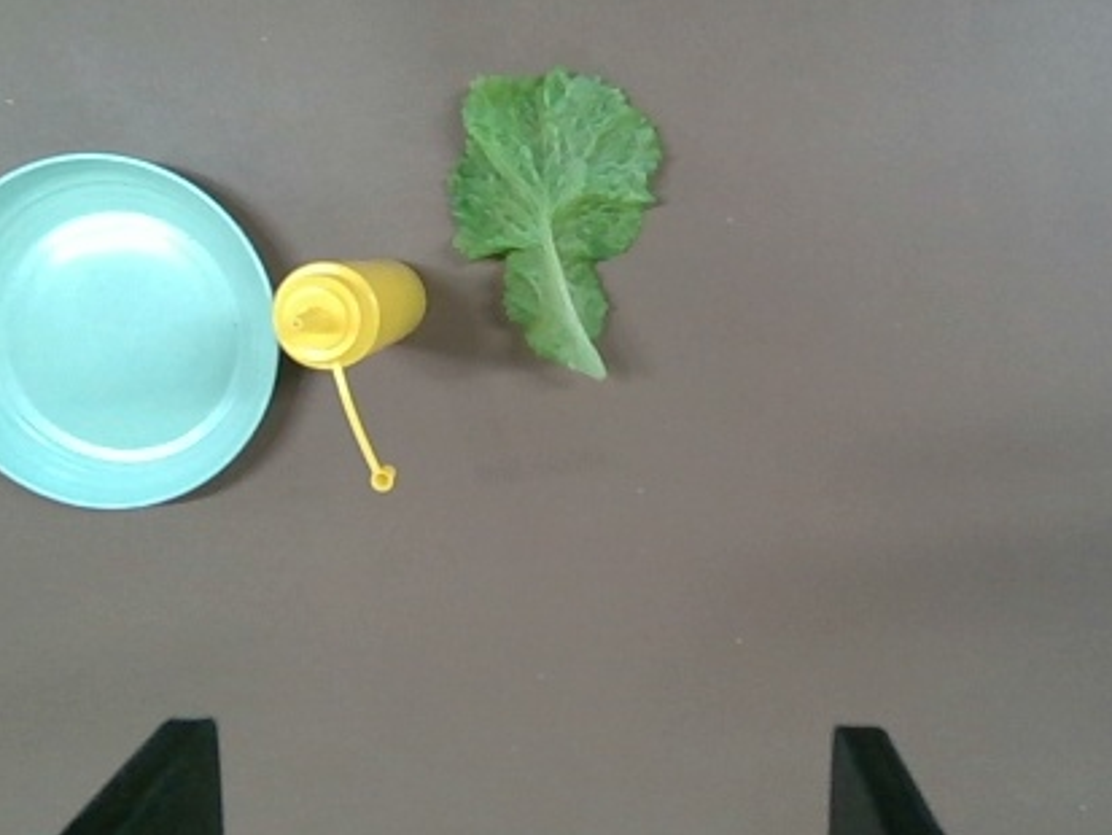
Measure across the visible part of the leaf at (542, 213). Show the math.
Real size ≈ 13.8 cm
Opposite edges: (512, 316), (582, 76)
Size in pixels = √((582 − 512)² + (316 − 76)²) = 250 px
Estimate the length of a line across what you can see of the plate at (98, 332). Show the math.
Real size ≈ 19.8 cm
Opposite edges: (99, 154), (99, 507)
Size in pixels = 507 − 154 = 353 px
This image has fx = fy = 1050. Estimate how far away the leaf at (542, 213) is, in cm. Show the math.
Distance = focal length × real size / size in pixels = 1050 × 13.8 / 250 = 58.0 cm
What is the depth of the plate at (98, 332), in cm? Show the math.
Distance = focal length × real size / size in pixels = 1050 × 19.8 / 353 = 58.9 cm
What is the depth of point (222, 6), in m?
0.575
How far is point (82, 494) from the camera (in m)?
0.591
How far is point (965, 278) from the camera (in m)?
0.597
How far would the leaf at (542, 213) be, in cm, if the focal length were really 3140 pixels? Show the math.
Distance = focal length × real size / size in pixels = 3140 × 13.8 / 250 = 173.3 cm
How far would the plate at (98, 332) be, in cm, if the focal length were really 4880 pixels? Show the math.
Distance = focal length × real size / size in pixels = 4880 × 19.8 / 353 = 273.7 cm
